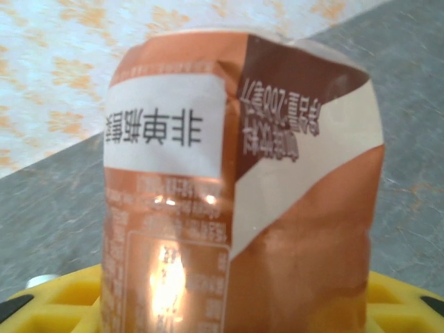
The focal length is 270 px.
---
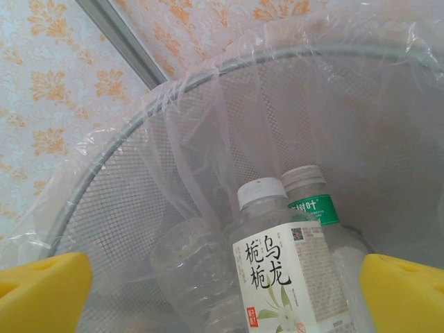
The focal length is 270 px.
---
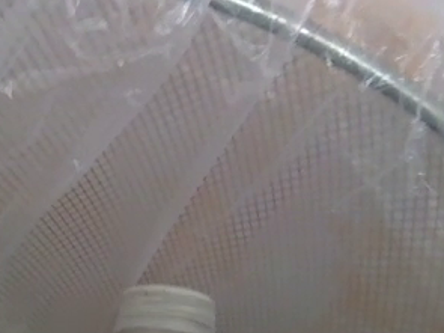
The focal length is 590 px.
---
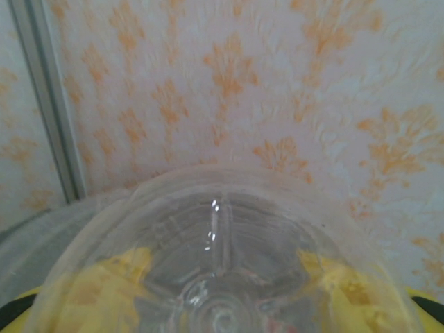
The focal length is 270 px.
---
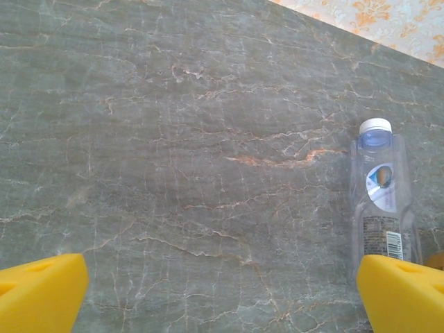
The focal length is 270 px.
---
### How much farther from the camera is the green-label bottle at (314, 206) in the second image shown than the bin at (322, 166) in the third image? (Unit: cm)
5.1

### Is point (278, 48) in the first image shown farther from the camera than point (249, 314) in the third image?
no

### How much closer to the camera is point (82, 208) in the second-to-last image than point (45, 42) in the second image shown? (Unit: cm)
15.5

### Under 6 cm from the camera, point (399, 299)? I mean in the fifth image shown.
no

